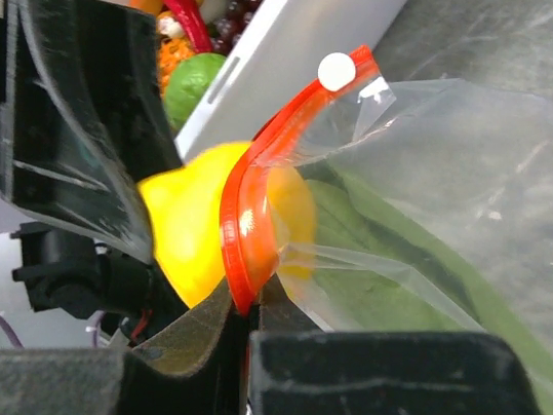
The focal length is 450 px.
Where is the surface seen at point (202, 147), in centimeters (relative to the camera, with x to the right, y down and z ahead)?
(-5.4, -4.4, 32.5)

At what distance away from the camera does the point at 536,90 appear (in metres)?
0.326

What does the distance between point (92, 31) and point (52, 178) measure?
7.2 centimetres

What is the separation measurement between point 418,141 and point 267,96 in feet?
0.427

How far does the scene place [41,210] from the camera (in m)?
0.213

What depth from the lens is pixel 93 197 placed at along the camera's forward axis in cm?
20.7

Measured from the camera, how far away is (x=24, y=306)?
0.410 meters

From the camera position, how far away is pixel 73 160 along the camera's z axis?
0.207 meters

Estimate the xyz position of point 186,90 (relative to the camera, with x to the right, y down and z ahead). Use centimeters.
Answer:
(-7.4, -9.5, 36.5)

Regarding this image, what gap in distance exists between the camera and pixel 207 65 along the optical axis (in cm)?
36.7

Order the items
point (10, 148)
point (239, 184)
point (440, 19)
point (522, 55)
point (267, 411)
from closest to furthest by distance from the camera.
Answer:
point (267, 411), point (239, 184), point (10, 148), point (522, 55), point (440, 19)

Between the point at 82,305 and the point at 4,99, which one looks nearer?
the point at 4,99

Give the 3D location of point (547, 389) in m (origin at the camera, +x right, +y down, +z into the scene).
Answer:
(0.165, 0.111, 0.269)

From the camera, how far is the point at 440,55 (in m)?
0.382

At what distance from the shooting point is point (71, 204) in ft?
0.702

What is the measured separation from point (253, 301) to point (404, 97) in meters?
0.330

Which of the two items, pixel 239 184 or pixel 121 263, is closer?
pixel 239 184

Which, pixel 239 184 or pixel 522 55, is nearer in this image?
pixel 239 184

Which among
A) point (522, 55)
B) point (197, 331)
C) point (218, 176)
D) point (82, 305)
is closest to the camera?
point (197, 331)

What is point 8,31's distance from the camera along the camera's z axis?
19.0cm

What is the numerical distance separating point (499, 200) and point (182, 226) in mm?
245

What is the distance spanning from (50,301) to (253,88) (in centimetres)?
27.6

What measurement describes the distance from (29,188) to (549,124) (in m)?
0.330
